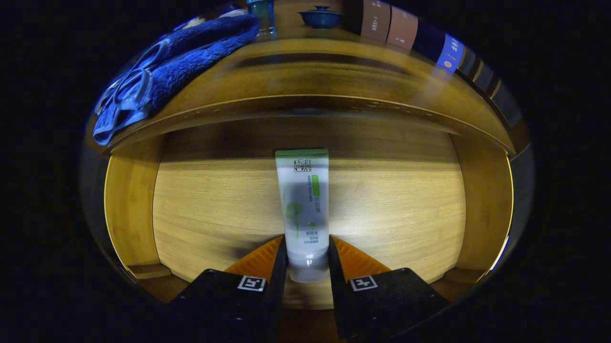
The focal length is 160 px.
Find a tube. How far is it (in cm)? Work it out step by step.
Position in the image: (310, 204)
Endpoints: (283, 217), (328, 215)
Size in the image = sqrt((328 - 283)^2 + (217 - 215)^2) = 45 px
True size: about 3.8 cm
Distance = focal length * true size / size in the image = 160 * 3.8 / 45 = 13.5 cm
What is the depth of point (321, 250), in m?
0.125
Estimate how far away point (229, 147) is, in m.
0.167
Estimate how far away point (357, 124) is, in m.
0.174
